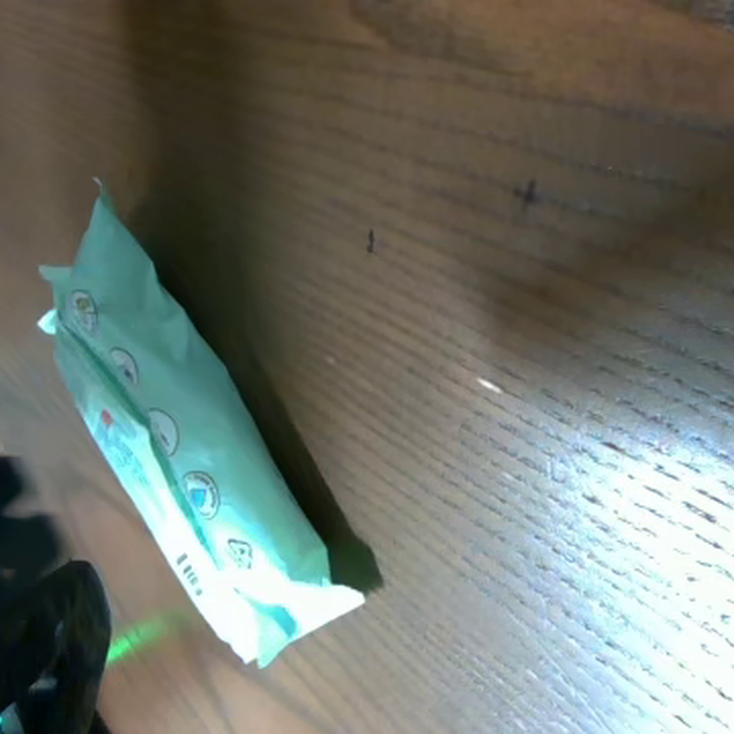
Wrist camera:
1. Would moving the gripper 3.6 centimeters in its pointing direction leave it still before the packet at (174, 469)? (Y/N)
Y.
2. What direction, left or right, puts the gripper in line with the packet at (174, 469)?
For the packet at (174, 469), it's left.
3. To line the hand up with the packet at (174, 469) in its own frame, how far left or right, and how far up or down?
Move the gripper 6.2 centimeters left and 2.2 centimeters down.
